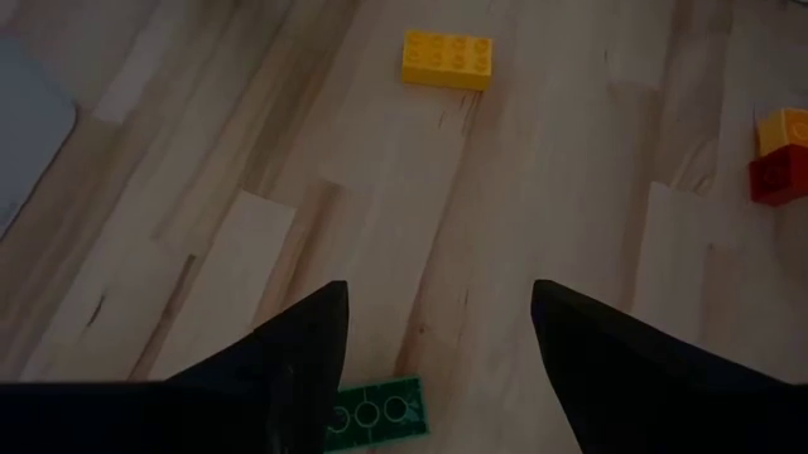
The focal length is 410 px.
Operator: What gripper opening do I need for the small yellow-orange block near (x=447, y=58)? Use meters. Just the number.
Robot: 0.036
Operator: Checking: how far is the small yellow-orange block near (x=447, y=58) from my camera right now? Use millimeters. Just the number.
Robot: 289
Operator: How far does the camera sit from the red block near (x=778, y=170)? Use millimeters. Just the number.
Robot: 281
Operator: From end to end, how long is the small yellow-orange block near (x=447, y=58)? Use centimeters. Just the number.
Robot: 6.3
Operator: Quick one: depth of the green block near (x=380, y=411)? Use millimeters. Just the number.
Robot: 222
